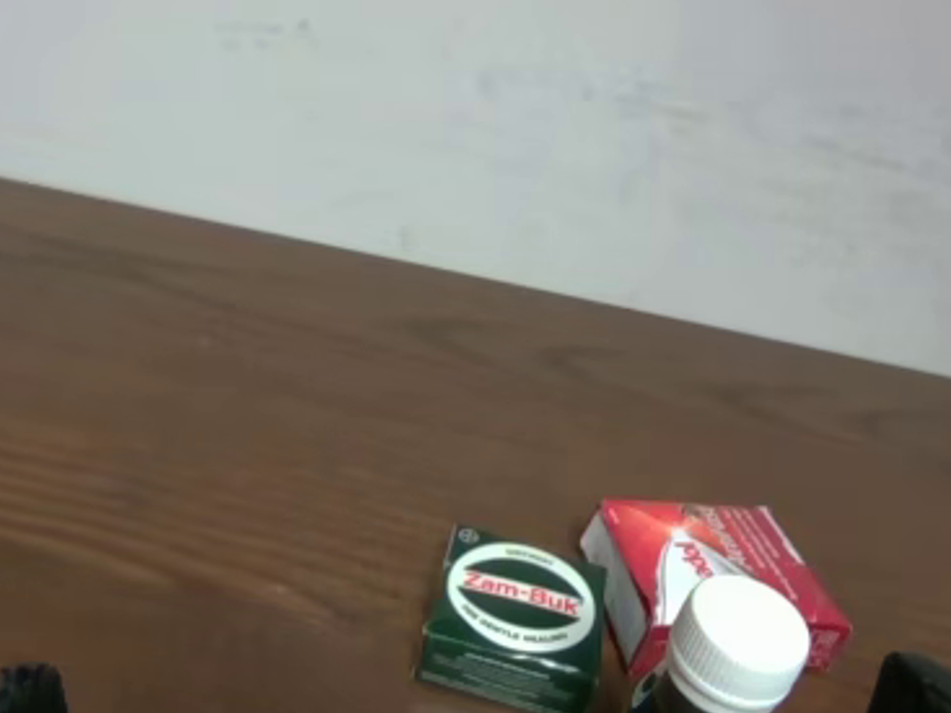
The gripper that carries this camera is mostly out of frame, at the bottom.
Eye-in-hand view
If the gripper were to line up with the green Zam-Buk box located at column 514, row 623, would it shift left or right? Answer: right
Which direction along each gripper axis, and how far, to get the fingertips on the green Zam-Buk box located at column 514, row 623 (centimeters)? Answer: 2.4 centimeters right; 12.7 centimeters down; 16.2 centimeters forward
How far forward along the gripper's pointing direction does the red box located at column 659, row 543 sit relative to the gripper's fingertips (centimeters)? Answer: about 20.6 centimeters
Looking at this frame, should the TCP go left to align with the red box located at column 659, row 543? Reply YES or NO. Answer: NO
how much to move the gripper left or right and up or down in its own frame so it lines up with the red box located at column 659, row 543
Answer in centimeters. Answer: 8.4 centimeters right; 12.5 centimeters down
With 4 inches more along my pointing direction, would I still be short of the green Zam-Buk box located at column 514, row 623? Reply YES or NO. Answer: YES
